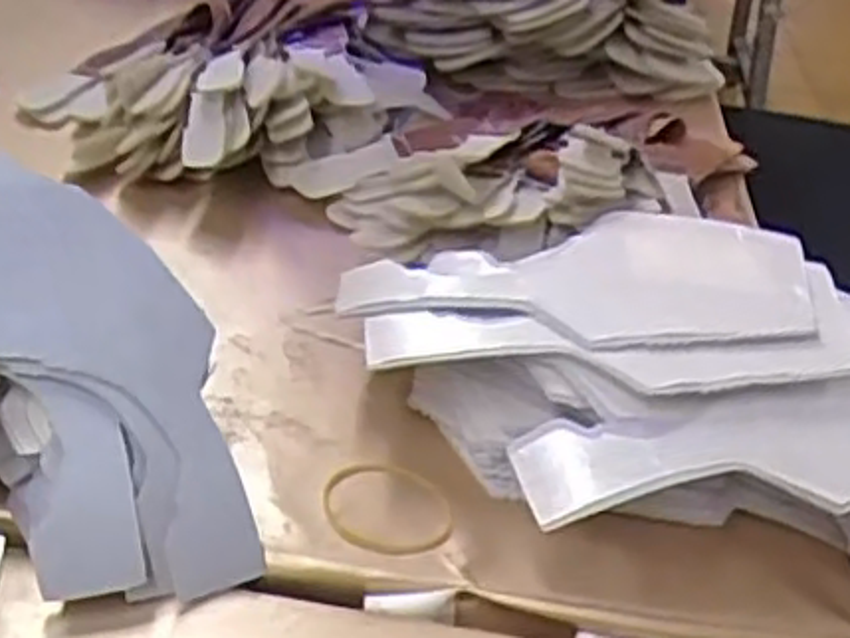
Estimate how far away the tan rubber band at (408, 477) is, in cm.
42.9
